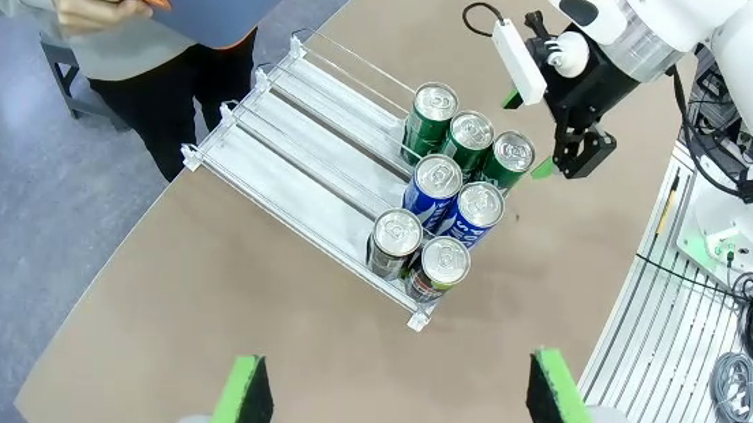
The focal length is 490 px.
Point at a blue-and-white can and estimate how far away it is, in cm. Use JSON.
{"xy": [435, 183], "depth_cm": 50.9}
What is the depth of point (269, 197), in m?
0.618
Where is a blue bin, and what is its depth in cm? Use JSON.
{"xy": [214, 7], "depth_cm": 39.2}
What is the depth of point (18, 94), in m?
1.531
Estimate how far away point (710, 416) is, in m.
0.734
